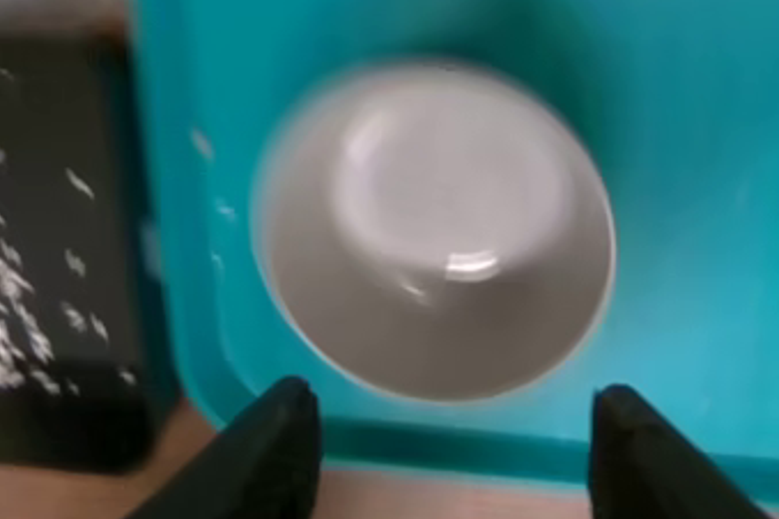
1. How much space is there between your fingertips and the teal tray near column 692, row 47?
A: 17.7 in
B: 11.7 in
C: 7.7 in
C
